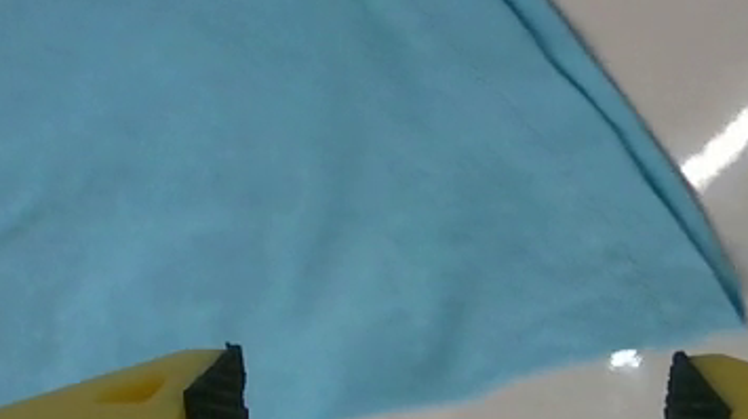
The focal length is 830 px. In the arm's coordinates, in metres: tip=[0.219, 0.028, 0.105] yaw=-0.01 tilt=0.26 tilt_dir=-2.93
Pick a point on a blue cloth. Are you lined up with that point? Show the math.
Blue cloth: at (163, 55)
Where the gripper would land: (573, 42)
Gap right in the picture ~ -0.100 m
Gap up in the picture ~ -0.016 m
Picture right, in the arm's axes = (cos(yaw), sin(yaw)) = (cos(-0.01), sin(-0.01)) = (1.000, -0.010)
Picture up, in the arm's axes = (-sin(yaw), cos(yaw)) = (0.010, 1.000)
Move = gap right * picture right + gap up * picture up = -0.100 * (1.000, -0.010) + (-0.016) * (0.010, 1.000) = (-0.100, -0.015) m
New position = tip + move = (0.219, 0.028) + (-0.100, -0.015) = (0.119, 0.013) m
Length of the move = sqrt((-0.100)**2 + (-0.015)**2) = 0.101 m
Lined up (within 0.02 m)? 0.101 >= 0.02, so no
